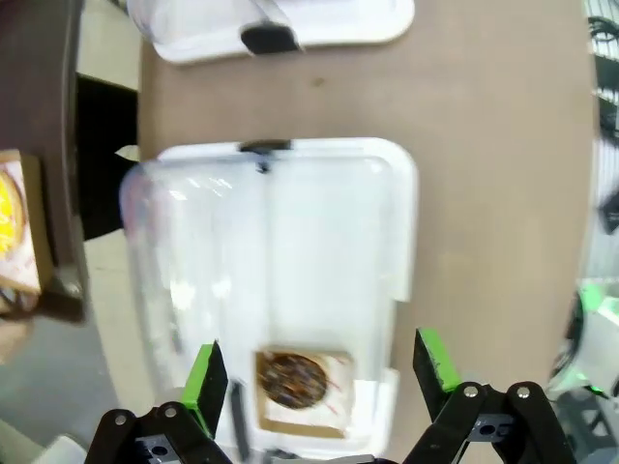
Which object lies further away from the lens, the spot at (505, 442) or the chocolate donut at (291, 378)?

the chocolate donut at (291, 378)

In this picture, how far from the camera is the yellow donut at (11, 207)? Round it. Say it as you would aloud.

nine inches

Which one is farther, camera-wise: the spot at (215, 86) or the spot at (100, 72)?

the spot at (100, 72)

